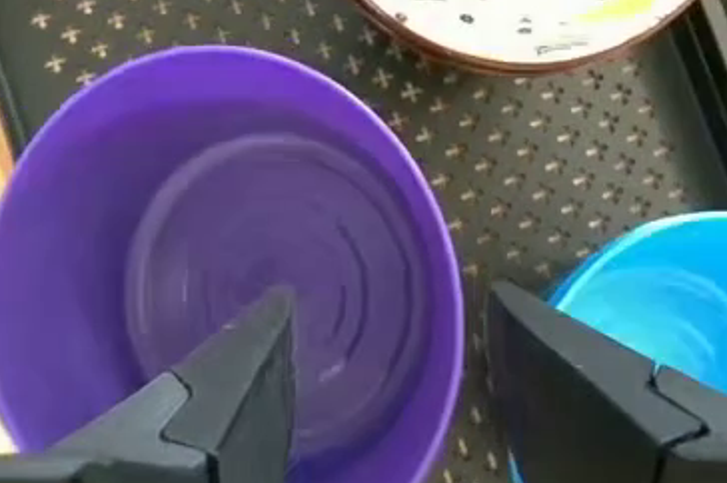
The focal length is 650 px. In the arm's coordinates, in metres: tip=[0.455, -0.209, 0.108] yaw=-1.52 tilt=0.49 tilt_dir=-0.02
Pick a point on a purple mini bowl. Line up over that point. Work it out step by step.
Purple mini bowl: pixel (226, 272)
Going straight down, the gripper lands at: (367, 307)
Gap right in the picture ≈ -0.045 m
Gap up in the picture ≈ 0.011 m
Picture right, in the arm's axes = (cos(yaw), sin(yaw)) = (cos(-1.52), sin(-1.52)) = (0.051, -0.999)
Picture up, in the arm's axes = (-sin(yaw), cos(yaw)) = (0.999, 0.051)
Move = gap right × picture right + gap up × picture up = -0.045 × (0.051, -0.999) + 0.011 × (0.999, 0.051) = (0.009, 0.046) m
Target = tip + move = (0.455, -0.209) + (0.009, 0.046) = (0.464, -0.163) m
Distance to move = √(0.009² + 0.046²) = 0.047 m
Lined up already (within 0.02 m)? 0.047 ≥ 0.02, so no
